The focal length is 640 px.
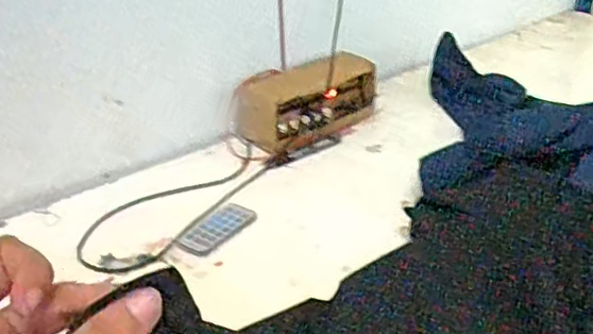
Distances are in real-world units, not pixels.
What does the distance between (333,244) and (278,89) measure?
261 millimetres

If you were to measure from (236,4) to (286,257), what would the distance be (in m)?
0.313

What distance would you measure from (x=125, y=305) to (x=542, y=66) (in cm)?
94.1

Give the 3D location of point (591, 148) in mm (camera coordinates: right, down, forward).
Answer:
(265, -17, 567)

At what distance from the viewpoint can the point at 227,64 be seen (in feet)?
2.575

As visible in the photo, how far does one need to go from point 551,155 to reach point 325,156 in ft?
0.920

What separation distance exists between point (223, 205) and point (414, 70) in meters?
0.445

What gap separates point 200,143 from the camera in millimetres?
811

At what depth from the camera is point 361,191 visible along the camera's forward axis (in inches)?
28.10

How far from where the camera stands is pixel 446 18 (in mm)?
1037

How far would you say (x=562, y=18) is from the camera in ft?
3.969

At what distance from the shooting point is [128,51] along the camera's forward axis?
698 mm

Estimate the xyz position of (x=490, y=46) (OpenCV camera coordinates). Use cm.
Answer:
(33.2, -20.7, 109.0)

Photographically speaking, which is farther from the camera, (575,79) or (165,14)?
(575,79)

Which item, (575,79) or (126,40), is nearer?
(126,40)

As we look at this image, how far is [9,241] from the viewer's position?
0.879ft

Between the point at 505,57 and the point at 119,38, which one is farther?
the point at 505,57

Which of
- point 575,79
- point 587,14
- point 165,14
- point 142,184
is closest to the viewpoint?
point 165,14

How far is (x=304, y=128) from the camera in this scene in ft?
2.683

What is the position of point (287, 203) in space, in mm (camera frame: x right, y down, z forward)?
(-10, 40, 701)

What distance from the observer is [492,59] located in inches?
41.21

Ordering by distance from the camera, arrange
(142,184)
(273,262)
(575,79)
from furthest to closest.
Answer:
(575,79), (142,184), (273,262)

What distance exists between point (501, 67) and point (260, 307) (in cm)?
64.8
